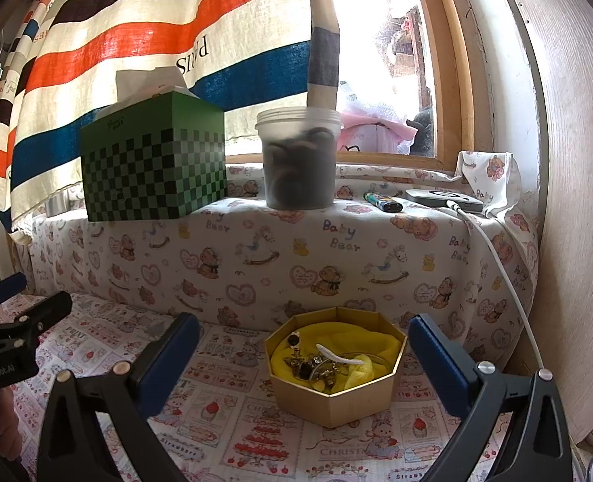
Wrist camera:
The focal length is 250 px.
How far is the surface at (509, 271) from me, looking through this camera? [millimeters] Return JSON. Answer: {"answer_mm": 207}
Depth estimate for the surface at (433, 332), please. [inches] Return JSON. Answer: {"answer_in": 3.2}
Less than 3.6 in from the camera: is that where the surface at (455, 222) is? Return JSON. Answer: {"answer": false}
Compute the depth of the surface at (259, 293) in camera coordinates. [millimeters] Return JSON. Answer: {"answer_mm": 263}
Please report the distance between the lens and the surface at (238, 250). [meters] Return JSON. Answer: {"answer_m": 0.253}
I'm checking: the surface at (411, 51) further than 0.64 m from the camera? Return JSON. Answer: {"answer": false}
